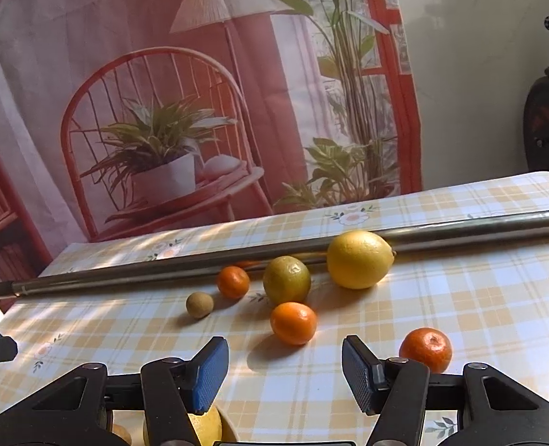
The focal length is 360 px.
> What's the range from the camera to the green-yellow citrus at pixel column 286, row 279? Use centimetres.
about 33.4 cm
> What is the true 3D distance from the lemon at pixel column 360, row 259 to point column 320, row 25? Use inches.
about 27.0 in
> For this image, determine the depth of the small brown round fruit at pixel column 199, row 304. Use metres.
about 0.359 m
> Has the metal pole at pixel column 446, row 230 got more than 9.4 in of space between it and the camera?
yes
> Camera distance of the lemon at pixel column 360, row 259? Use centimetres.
about 31.7 cm
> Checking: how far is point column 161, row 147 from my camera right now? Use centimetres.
about 73.7 cm
